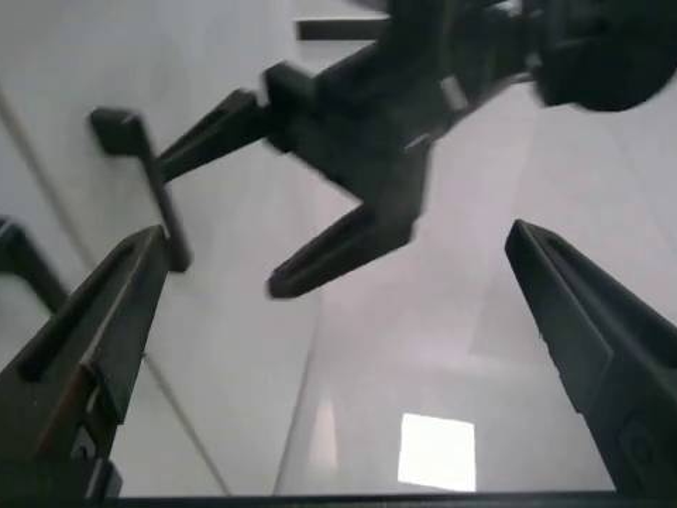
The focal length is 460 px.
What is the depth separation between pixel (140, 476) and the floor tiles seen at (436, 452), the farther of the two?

The floor tiles seen at (436, 452) sits 45.3cm further back.

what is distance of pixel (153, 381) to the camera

Approximately 29.8cm.

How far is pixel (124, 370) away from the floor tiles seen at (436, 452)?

Estimated: 74.4cm.

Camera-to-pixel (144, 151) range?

Around 21.3cm.

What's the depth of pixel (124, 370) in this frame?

The depth is 9.2cm.

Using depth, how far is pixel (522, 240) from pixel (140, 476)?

Around 28.8cm.

